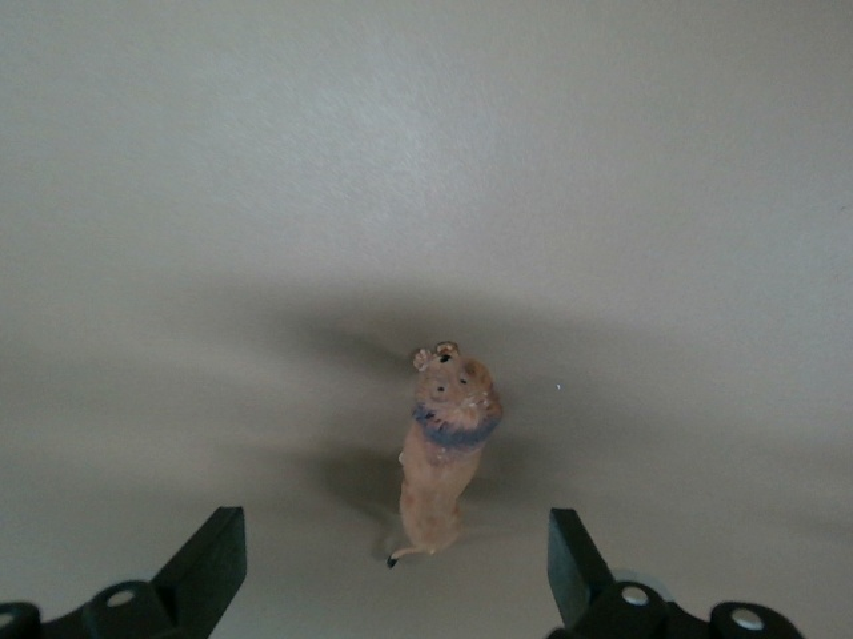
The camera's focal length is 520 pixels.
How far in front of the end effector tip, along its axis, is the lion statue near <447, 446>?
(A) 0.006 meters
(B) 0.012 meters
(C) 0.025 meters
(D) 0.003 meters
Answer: C
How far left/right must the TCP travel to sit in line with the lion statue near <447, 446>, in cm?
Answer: 1.6 centimeters to the right
